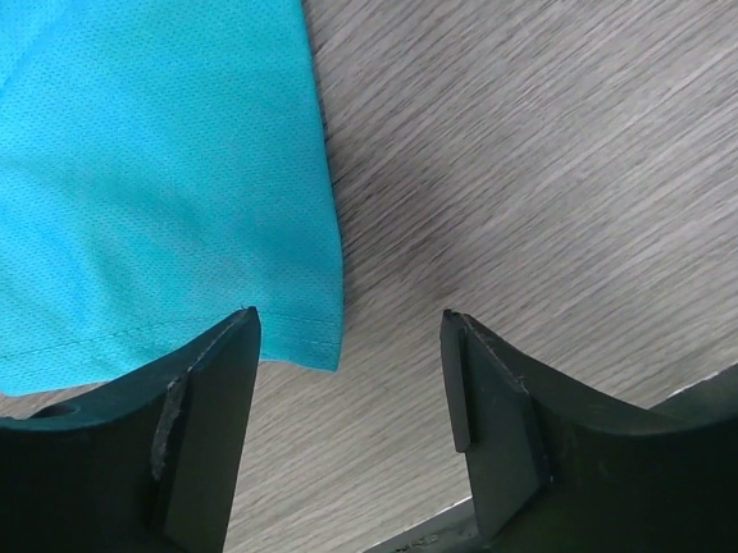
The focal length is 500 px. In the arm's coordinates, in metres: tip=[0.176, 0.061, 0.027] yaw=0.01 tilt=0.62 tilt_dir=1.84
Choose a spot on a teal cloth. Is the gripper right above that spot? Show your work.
Teal cloth: pixel (141, 195)
Spot straight below the gripper: (361, 308)
Gap right in the image ≈ -0.071 m
Gap up in the image ≈ 0.037 m
Image right, in the arm's axes = (cos(yaw), sin(yaw)) = (cos(0.01), sin(0.01)) = (1.000, 0.010)
Image up, in the arm's axes = (-sin(yaw), cos(yaw)) = (-0.010, 1.000)
Move = gap right · image right + gap up · image up = -0.071 · (1.000, 0.010) + 0.037 · (-0.010, 1.000) = (-0.071, 0.036) m
Goal = tip + move = (0.176, 0.061) + (-0.071, 0.036) = (0.105, 0.097) m
Distance to move = √((-0.071)² + 0.036²) = 0.080 m
Lined up (within 0.02 m)? 0.080 ≥ 0.02, so no
